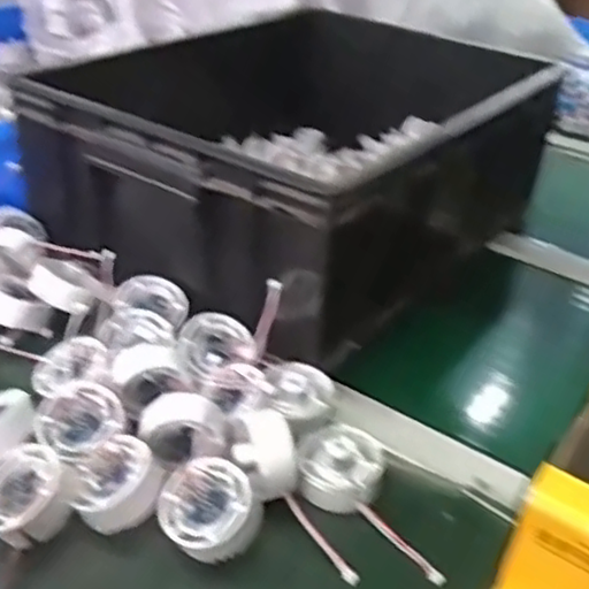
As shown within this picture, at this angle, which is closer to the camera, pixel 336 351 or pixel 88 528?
pixel 88 528

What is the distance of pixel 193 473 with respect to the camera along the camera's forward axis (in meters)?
0.47

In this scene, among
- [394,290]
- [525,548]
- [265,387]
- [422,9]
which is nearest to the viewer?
[525,548]

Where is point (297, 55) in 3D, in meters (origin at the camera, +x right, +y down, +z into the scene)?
(0.003, -0.285, 0.915)

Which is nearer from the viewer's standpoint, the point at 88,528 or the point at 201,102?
the point at 88,528

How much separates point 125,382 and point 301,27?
1.755 feet

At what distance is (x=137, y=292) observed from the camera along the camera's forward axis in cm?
63.3

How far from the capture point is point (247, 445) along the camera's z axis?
19.30 inches

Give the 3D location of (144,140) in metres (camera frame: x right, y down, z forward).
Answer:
(-0.116, -0.119, 0.595)

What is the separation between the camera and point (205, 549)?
441 millimetres

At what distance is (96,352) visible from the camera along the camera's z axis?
0.55 m

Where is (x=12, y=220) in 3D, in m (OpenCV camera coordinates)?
(-0.252, -0.066, 0.685)

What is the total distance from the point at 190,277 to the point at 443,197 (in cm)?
23.2

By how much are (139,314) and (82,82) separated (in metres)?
0.26

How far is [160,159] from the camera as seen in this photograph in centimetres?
58.8

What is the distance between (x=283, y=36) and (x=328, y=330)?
1.464 ft

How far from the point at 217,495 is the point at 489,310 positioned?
51.5cm

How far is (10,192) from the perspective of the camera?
0.69 metres

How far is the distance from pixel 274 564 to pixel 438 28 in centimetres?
88.7

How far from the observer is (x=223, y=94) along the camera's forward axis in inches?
34.47

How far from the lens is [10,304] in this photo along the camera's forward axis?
62.5 centimetres

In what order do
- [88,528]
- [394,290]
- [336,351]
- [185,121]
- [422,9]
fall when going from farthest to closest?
[422,9] → [185,121] → [394,290] → [336,351] → [88,528]
